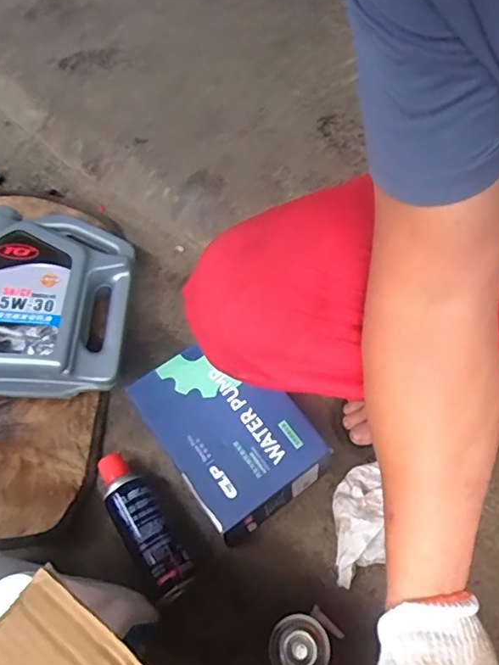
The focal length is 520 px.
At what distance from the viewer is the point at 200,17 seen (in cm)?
114.6

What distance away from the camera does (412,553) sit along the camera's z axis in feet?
1.172

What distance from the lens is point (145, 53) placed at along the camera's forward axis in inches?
42.70

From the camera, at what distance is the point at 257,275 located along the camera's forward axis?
1.190 ft

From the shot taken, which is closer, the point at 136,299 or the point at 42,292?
the point at 42,292

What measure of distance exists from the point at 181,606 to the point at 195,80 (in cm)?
91.4

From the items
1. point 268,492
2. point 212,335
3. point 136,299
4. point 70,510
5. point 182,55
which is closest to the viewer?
point 212,335

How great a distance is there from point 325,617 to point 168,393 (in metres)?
0.328

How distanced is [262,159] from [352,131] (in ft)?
0.565

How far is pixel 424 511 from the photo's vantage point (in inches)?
13.89

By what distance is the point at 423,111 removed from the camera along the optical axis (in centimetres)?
25.5

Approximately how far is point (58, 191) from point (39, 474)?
0.528 meters

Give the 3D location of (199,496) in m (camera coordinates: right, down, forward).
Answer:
(-0.056, 0.186, 0.584)

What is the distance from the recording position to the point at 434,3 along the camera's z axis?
0.726 ft

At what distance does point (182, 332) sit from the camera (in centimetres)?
80.9

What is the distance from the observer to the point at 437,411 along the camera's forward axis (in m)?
0.332

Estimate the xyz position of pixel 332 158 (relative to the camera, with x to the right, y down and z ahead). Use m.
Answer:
(0.145, -0.303, 0.894)

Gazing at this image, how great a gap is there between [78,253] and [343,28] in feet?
2.389

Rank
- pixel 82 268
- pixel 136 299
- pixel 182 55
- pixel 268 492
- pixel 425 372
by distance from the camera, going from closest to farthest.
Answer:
pixel 425 372 → pixel 268 492 → pixel 82 268 → pixel 136 299 → pixel 182 55

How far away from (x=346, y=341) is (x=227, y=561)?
410mm

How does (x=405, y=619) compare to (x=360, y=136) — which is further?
(x=360, y=136)

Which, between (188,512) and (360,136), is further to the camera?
(360,136)

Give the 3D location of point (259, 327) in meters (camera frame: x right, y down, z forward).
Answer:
(0.008, -0.003, 0.366)
